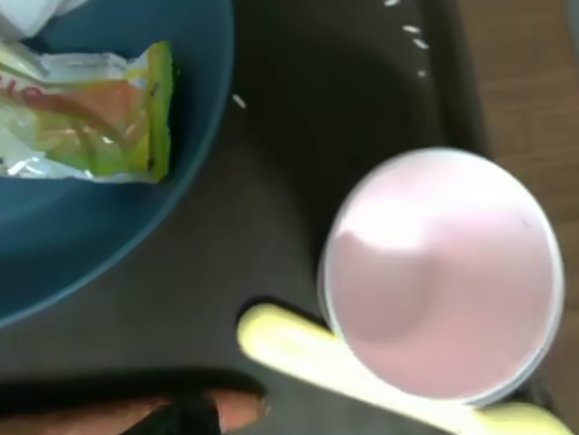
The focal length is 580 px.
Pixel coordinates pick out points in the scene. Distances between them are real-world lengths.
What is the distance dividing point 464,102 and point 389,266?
0.351ft

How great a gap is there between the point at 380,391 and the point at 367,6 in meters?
0.173

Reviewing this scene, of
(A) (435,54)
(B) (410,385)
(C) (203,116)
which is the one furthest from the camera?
(A) (435,54)

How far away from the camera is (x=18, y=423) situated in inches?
8.38

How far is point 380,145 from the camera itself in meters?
0.260

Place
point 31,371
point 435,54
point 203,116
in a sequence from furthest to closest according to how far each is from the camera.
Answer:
1. point 435,54
2. point 31,371
3. point 203,116

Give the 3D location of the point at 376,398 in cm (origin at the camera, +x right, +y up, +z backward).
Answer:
(3.6, -7.4, -23.6)

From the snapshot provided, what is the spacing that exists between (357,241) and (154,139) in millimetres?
95

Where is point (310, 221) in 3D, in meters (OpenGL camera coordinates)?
(0.010, -0.002, -0.252)

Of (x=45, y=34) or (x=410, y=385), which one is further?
(x=45, y=34)

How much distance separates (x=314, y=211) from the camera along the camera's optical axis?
0.828ft

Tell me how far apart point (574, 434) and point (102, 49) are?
0.874 ft

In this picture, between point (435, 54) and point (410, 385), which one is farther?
point (435, 54)

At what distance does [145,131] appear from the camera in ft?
0.756

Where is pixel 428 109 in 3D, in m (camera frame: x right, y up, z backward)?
(0.065, 0.051, -0.264)

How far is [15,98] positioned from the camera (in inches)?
8.69

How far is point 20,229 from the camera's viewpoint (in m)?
0.237

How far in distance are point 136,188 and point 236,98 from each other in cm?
5.8

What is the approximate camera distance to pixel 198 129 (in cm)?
21.6

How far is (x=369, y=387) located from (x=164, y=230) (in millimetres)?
104

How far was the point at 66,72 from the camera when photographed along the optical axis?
0.757ft

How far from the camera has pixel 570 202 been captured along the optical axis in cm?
26.9

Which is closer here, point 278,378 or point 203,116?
point 203,116
